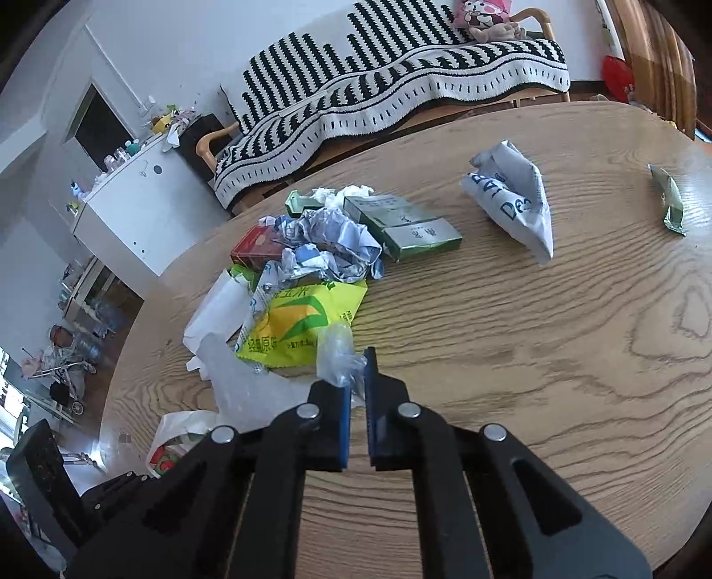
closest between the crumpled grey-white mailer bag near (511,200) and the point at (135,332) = the crumpled grey-white mailer bag near (511,200)
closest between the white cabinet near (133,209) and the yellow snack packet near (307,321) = the yellow snack packet
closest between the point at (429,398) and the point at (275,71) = the point at (429,398)
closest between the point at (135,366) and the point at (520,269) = the point at (520,269)
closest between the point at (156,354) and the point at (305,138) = the point at (156,354)
